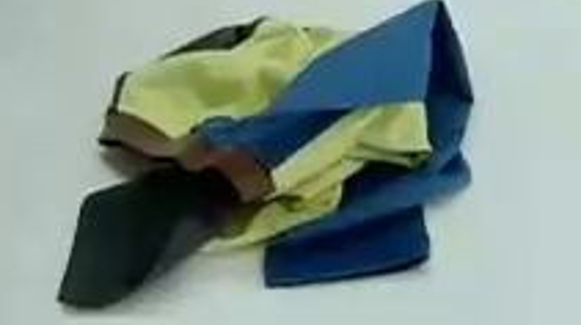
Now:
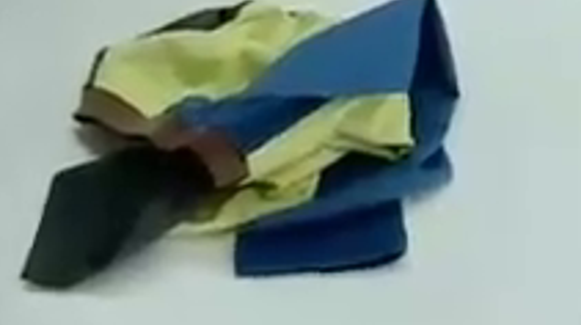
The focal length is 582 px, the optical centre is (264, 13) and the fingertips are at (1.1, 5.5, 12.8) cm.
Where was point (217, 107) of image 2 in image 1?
[240, 126]
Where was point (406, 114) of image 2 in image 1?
[422, 121]
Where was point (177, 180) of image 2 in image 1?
[205, 198]
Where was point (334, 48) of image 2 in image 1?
[350, 60]
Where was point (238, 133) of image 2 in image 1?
[262, 149]
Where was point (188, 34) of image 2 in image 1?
[207, 54]
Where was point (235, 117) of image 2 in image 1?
[258, 134]
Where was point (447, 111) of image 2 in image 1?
[463, 116]
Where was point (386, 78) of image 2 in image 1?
[402, 87]
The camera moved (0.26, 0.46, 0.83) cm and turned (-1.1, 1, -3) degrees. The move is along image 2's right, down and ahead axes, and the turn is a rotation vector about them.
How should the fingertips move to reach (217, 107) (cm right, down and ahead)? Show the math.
Same point in image 1: (240, 126)
Lens distortion: small
Corrected for the turn = (240, 126) rotated by (1.1, -1, 3) degrees = (224, 113)
Shift in x = 224 - 217 = 7 px, too small to triangulate
Depth by eye ≈ 28.1 cm
Right of the camera = (x - centre x) · depth / focal length = (217 - 264) · 28.1 / 582 = -2.3 cm
Down from the camera = (y - centre y) · depth / focal length = (107 - 13) · 28.1 / 582 = 4.5 cm
Offset = (right, down, depth) - fingertips = (-2.3, 4.5, 28.1) - (1.1, 5.5, 12.8) = (-3.4, -1.0, 15.3) cm
Would the fingertips close on that exact spot? no
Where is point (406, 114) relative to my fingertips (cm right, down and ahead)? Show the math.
Same point in image 1: (422, 121)
Lens distortion: small
Corrected for the turn = (422, 121) rotated by (1.1, -1, 3) degrees = (405, 117)
Shift in y = 117 - 114 = 3 px, too small to triangulate
Depth by eye ≈ 34.8 cm
Right of the camera ≈ 8.8 cm
Down from the camera ≈ 6.2 cm
Offset = (right, down, depth) - fingertips = (8.8, 6.2, 34.8) - (1.1, 5.5, 12.8) = (7.7, 0.7, 22.0) cm
Would the fingertips close on that exact spot? no
